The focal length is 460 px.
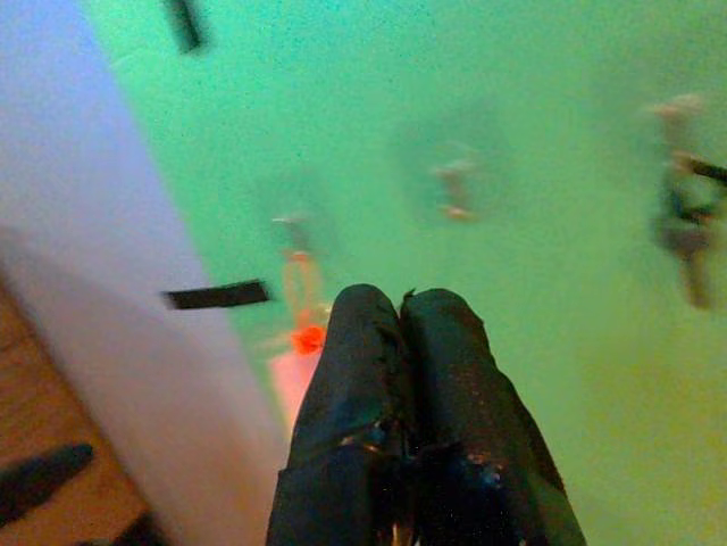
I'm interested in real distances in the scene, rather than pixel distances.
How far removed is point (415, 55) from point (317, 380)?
0.194m

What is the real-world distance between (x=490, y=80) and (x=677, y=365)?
0.163 m

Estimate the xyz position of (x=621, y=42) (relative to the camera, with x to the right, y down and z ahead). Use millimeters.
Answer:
(101, -88, 180)

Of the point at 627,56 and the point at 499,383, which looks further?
the point at 627,56

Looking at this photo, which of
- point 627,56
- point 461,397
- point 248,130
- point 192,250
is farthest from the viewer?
point 192,250

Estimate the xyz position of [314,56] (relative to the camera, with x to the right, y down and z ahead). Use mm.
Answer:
(-26, -112, 245)

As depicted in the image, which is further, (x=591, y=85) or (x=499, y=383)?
(x=591, y=85)

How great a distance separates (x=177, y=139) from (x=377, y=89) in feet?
0.538

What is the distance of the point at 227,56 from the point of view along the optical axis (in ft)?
0.895

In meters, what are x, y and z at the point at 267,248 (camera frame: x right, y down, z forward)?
(-0.067, -0.013, 0.323)

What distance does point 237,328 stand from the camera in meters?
0.384

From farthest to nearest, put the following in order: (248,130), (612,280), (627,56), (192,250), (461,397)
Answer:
1. (192,250)
2. (248,130)
3. (612,280)
4. (627,56)
5. (461,397)

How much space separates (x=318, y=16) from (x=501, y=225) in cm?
14.1

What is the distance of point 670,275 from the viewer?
20.6 centimetres

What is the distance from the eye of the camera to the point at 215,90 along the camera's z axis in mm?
288

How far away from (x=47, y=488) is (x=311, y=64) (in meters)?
0.263

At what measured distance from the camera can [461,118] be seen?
0.725 ft

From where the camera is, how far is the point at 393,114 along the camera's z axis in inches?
9.29

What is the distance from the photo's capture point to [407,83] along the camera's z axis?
0.743 ft

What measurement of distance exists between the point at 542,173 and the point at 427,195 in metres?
0.058

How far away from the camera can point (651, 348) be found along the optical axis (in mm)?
224

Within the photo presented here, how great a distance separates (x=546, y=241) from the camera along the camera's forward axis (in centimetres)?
22.7

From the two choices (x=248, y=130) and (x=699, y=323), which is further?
(x=248, y=130)
